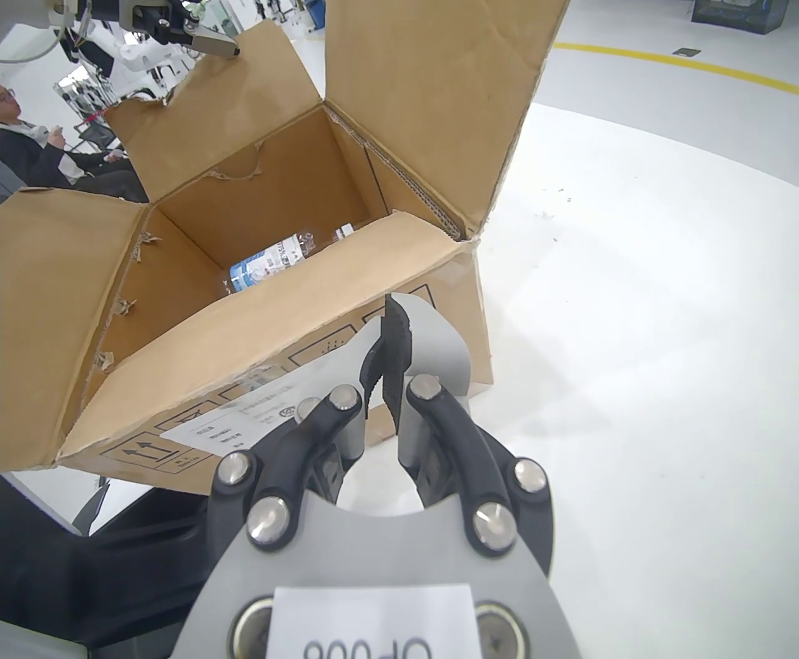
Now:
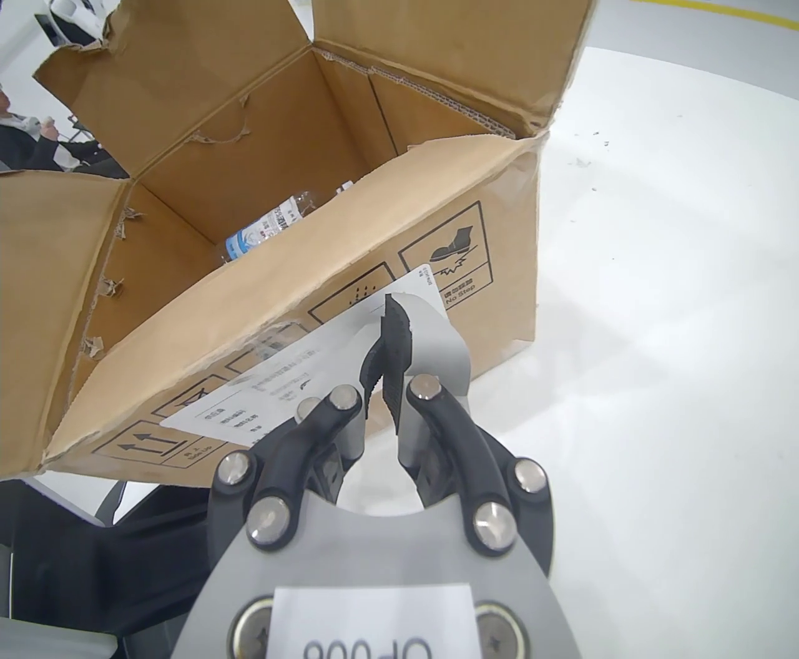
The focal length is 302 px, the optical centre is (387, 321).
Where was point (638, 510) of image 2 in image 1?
[574, 521]
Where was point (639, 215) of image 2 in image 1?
[590, 265]
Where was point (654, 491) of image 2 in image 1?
[588, 504]
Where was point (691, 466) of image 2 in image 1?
[620, 483]
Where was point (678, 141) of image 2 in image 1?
[628, 202]
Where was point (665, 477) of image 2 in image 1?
[598, 492]
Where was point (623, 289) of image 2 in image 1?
[572, 329]
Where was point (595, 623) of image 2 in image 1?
hidden
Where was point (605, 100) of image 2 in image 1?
[571, 161]
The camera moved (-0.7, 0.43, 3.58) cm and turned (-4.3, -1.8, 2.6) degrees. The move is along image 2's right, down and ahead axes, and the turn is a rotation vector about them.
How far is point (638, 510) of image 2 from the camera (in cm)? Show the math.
In image 1: (574, 521)
Lens distortion: too large to triangulate
Depth ≈ 15.7 cm
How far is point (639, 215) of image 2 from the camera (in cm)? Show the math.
In image 1: (590, 265)
Lens distortion: too large to triangulate
Depth ≈ 23.4 cm
